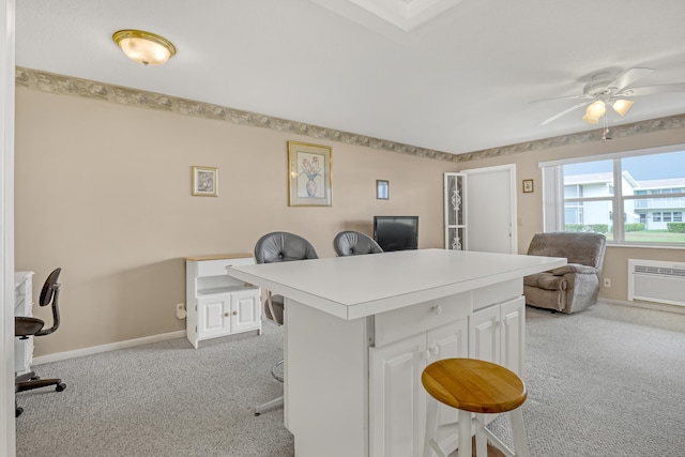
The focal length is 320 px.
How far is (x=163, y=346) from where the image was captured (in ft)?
9.98

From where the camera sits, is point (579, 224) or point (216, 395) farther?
point (579, 224)

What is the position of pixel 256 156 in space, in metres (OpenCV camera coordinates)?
(-1.02, -0.85, 3.78)

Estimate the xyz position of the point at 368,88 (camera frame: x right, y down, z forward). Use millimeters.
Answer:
(251, -1343, 3047)

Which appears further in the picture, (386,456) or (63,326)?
(63,326)

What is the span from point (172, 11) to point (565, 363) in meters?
3.76

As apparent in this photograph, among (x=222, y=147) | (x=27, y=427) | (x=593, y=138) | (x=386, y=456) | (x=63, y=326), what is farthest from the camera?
(x=593, y=138)

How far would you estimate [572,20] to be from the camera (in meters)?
2.02

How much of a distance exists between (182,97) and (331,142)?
1.90m

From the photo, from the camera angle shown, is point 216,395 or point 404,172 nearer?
point 216,395

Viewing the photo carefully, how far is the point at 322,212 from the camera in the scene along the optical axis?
4.34m

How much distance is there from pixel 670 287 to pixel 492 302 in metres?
4.05

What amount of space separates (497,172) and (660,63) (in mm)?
3159

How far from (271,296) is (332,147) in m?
2.84

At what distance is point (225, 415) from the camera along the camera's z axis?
1894 millimetres

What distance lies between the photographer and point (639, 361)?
2.60m

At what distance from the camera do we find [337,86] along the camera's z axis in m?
3.00

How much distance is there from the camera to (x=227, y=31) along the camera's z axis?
2.12 m

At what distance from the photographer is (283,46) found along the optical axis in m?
2.30

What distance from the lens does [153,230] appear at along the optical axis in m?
3.14

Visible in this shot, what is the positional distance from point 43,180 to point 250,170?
181cm

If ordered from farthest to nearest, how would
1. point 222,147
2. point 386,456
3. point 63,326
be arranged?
point 222,147 > point 63,326 > point 386,456

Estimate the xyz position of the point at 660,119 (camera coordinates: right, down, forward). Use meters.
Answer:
(4.08, -1.40, 4.07)
